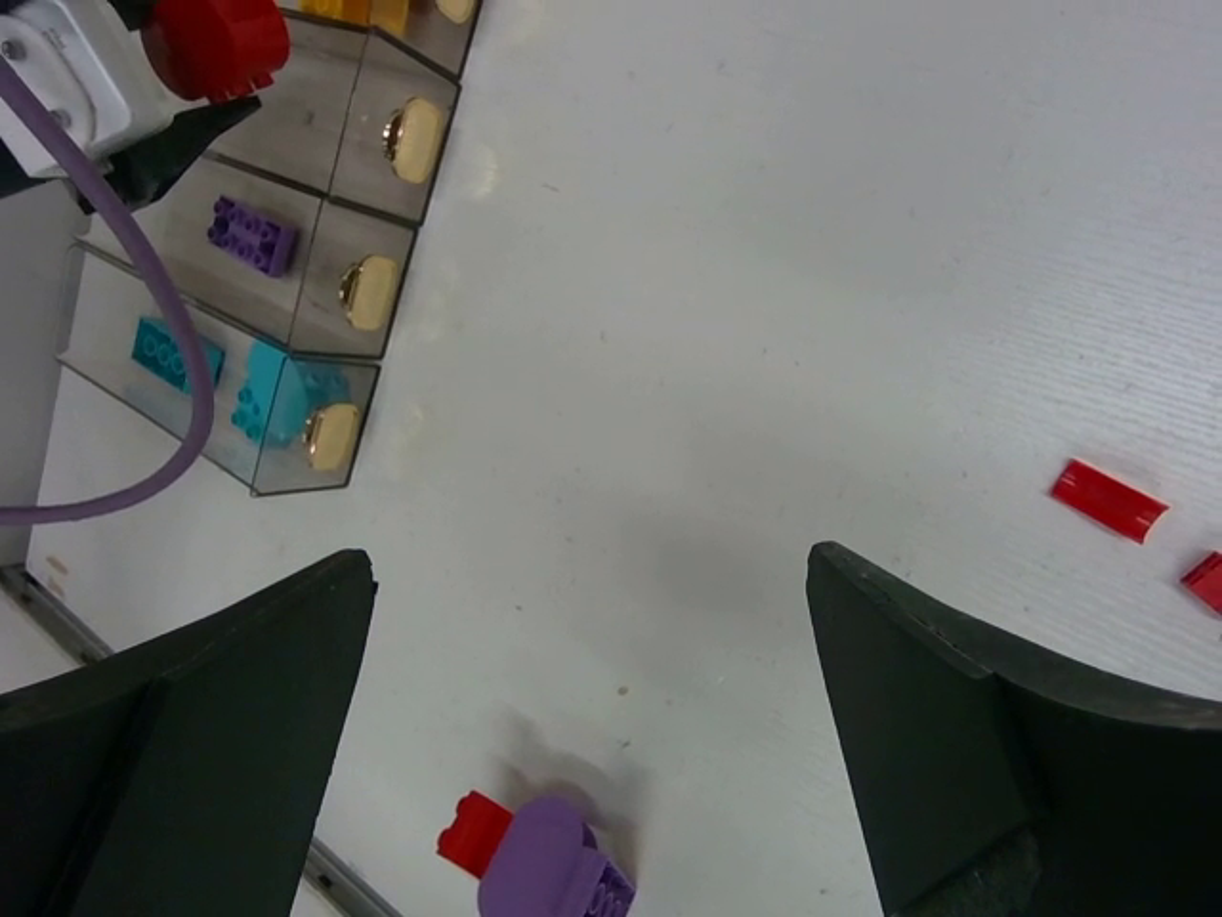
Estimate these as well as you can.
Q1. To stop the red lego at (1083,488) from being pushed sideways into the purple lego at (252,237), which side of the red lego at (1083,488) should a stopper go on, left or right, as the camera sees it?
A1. left

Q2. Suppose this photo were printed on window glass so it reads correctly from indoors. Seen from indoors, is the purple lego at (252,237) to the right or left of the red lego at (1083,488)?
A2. left

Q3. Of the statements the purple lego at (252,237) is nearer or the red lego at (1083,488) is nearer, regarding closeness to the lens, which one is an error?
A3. the purple lego is nearer

